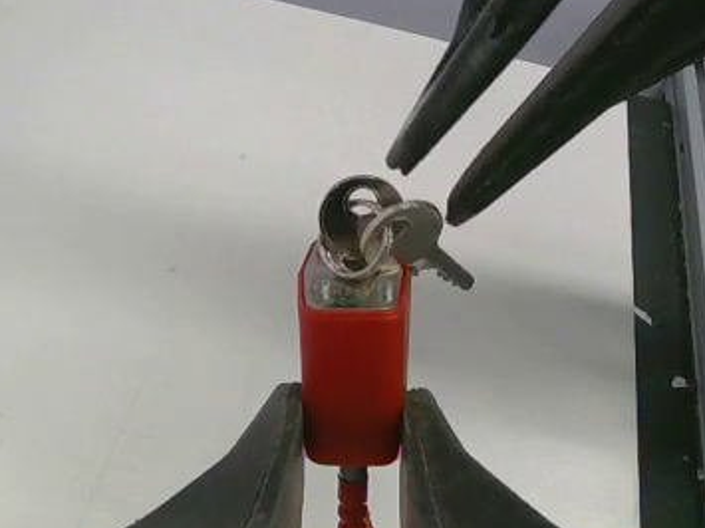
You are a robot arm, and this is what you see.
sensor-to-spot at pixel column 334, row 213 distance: 12.9 centimetres.
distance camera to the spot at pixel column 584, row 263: 44.6 centimetres.
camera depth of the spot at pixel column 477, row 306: 41.4 centimetres.
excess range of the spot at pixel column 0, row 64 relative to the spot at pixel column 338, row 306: 36.8 centimetres.
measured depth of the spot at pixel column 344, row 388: 12.6 centimetres.
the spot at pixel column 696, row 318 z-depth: 44.6 centimetres.
